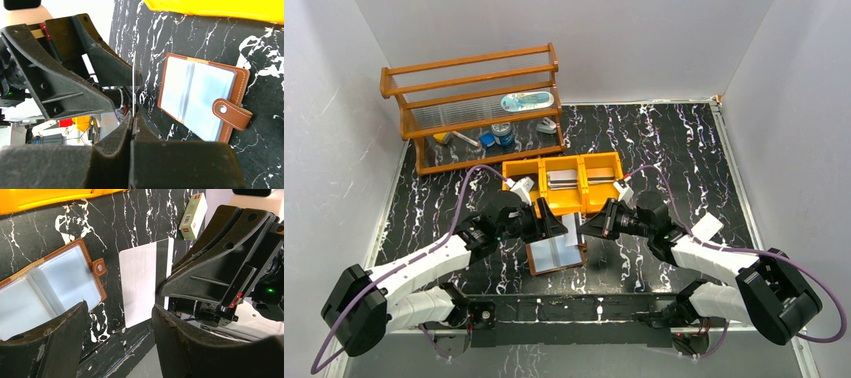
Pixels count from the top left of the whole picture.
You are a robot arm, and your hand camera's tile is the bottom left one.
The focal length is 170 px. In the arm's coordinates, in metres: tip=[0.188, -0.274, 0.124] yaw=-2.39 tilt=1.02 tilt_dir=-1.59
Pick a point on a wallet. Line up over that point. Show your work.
Wallet: at (36, 295)
Going straight down, the gripper lands at: (59, 287)
Gap right in the image: about -0.029 m
Gap up in the image: about -0.005 m
Image right, in the arm's axes = (cos(yaw), sin(yaw)) = (cos(-2.39), sin(-2.39)) = (-0.731, -0.683)
Image up, in the arm's axes = (-sin(yaw), cos(yaw)) = (0.683, -0.731)
Move = gap right * image right + gap up * image up = -0.029 * (-0.731, -0.683) + (-0.005) * (0.683, -0.731) = (0.018, 0.023) m
Goal = tip + move = (0.188, -0.274) + (0.018, 0.023) = (0.206, -0.251) m
Distance to move = sqrt(0.018^2 + 0.023^2) = 0.029 m
Lined up to begin with (within 0.02 m)? 0.029 >= 0.02, so no
